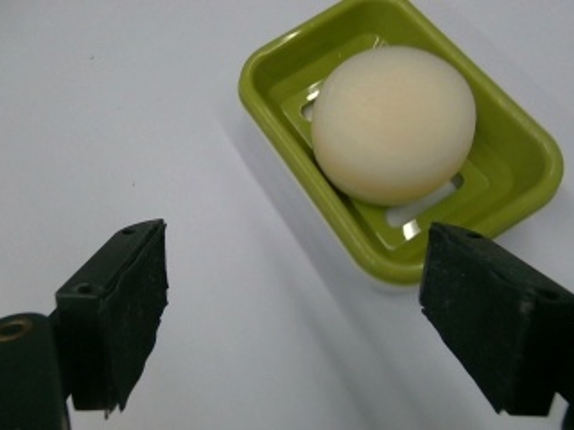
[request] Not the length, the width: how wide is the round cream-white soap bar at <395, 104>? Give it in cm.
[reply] ~6.2 cm
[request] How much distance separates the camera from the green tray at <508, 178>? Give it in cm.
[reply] ~17.1 cm
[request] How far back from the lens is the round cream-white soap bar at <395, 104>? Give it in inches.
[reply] ~5.9 in
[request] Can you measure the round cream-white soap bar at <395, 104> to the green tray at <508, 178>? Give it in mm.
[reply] ~68 mm
